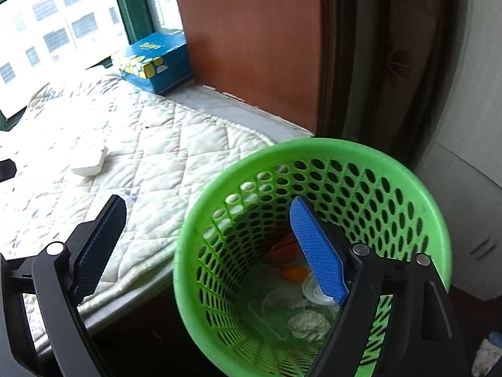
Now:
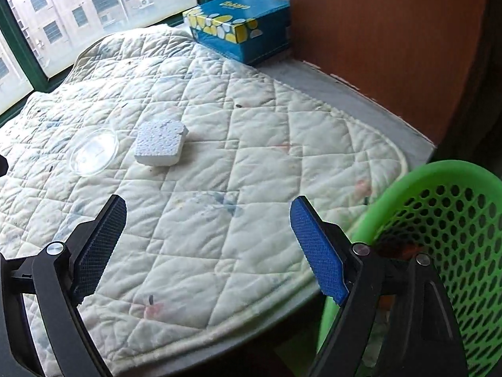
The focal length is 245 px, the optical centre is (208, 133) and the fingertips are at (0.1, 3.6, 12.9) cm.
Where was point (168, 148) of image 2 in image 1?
[92, 162]
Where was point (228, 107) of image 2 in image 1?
[139, 129]
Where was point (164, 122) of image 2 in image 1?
[91, 143]
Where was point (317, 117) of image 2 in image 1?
[202, 127]
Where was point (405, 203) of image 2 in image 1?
[261, 178]
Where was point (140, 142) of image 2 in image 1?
[74, 159]
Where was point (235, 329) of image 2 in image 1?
[135, 279]
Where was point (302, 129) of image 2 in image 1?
[190, 138]
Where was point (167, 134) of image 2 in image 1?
[92, 152]
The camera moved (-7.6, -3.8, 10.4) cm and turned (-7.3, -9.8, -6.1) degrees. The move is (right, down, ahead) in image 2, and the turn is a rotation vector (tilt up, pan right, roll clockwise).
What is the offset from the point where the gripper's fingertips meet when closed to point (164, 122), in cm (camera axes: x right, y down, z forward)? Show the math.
In image 1: (91, 143)
Lens distortion: too large to triangulate
Depth by eye ≈ 32.2 cm
Right of the camera = (x - centre x) * depth / focal length = (164 - 208) * 32.2 / 245 = -5.8 cm
Down from the camera = (y - centre y) * depth / focal length = (122 - 133) * 32.2 / 245 = -1.4 cm
From the fingertips = (right, down, depth) - fingertips = (-5.8, -1.4, 32.2) - (0.1, 3.6, 12.9) = (-5.9, -5.0, 19.3) cm
Between the fingers? no
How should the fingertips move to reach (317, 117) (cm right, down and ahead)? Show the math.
In image 1: (202, 127)
Lens distortion: too large to triangulate
Depth by eye ≈ 29.3 cm
Right of the camera ≈ 14.0 cm
Down from the camera ≈ -2.1 cm
From the fingertips = (right, down, depth) - fingertips = (14.0, -2.1, 29.3) - (0.1, 3.6, 12.9) = (13.9, -5.7, 16.4) cm
Between the fingers? no
